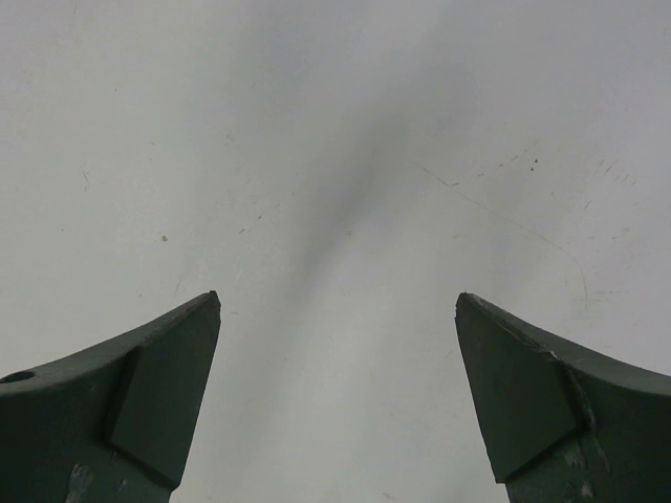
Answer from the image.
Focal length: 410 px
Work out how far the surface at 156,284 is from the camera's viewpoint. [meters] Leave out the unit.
0.300
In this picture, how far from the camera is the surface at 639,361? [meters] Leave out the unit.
0.315
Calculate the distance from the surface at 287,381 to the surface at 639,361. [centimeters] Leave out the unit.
27.3
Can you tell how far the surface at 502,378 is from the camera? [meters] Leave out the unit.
0.106
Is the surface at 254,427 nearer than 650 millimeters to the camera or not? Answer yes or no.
yes
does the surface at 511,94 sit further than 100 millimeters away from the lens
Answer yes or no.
yes
